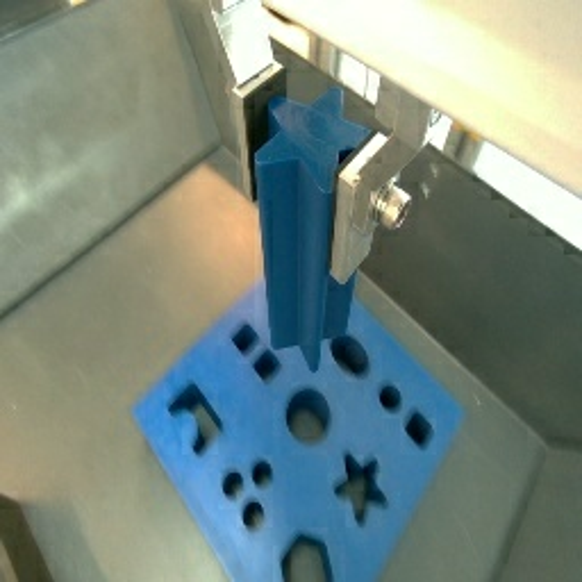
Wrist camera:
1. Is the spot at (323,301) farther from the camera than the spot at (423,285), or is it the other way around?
The spot at (423,285) is the farther one.
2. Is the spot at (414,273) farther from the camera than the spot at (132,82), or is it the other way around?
The spot at (132,82) is the farther one.
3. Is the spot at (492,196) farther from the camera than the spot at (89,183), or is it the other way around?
The spot at (89,183) is the farther one.
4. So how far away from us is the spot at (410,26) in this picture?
Somewhere near 7.5 centimetres.
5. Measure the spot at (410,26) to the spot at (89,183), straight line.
48.7 centimetres
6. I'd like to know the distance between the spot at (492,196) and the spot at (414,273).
About 11.7 centimetres.
